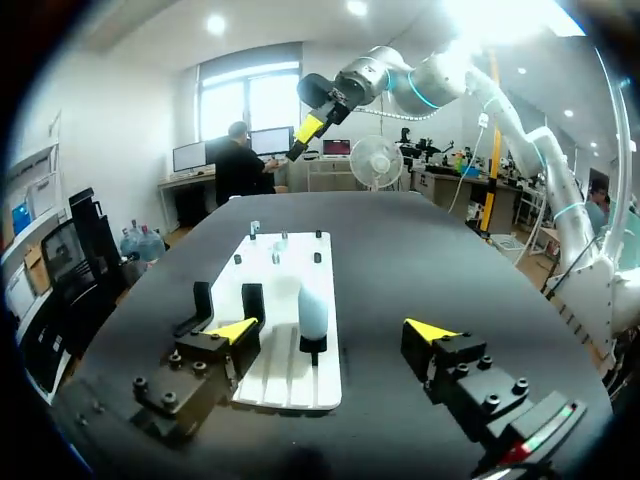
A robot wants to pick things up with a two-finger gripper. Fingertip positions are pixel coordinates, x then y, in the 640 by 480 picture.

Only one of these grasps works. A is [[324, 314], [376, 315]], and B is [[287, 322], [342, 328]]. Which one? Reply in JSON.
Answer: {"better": "B", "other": "finger_hits_object"}

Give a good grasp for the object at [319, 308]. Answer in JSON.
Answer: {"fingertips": [[286, 327], [343, 329]]}

